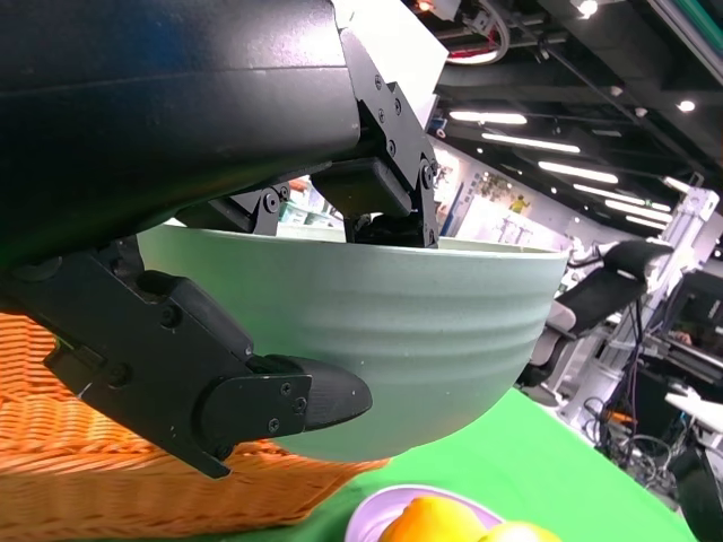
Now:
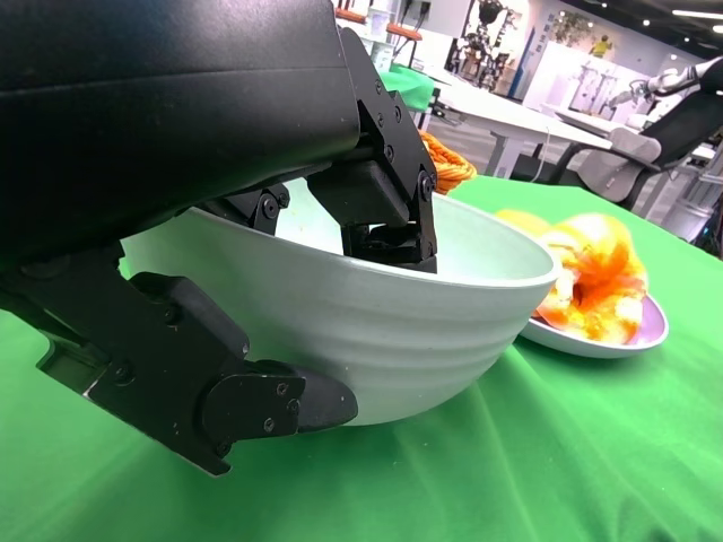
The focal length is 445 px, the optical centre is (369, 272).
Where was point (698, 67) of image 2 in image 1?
[600, 247]
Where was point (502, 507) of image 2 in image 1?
out of view
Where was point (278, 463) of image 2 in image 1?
out of view
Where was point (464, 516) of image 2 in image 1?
out of view
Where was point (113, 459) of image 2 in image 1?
out of view
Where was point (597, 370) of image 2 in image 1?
out of view
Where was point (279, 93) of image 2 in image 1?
moved
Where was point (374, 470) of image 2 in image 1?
out of view
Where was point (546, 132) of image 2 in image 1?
hidden
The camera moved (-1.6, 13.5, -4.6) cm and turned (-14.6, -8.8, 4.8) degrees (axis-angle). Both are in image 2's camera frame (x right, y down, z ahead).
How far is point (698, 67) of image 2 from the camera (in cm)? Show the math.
Same point in image 1: (600, 247)
Lens distortion: small
Without the rotation = (600, 247) rotated by (14.6, 8.8, -4.8) degrees = (704, 94)
Parallax in y = 94 - 67 = 27 px
Pixels from centre = 94 - 272 = -178 px
Depth = (focal length * move down - pixels from centre * move ahead) / parallax = (445 * 13.5 - (-178) * (-4.6)) / 27 = (6007.5 - 818.8) / 27 = 5188.7 / 27 = 192.2 cm
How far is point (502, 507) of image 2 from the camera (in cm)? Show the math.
Same point in image 1: out of view, so can't triangulate
Estimated depth: about 20.6 cm
